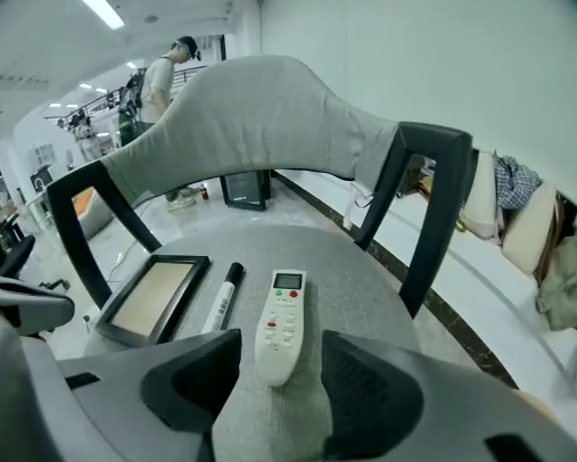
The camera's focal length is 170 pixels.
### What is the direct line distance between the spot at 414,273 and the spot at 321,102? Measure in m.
0.327 m

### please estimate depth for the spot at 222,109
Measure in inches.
12.5 in

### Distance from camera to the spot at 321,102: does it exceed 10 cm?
yes

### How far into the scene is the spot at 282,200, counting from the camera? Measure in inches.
59.4 in

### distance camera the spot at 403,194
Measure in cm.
62.7 cm

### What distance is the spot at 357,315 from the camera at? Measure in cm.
17.1 cm

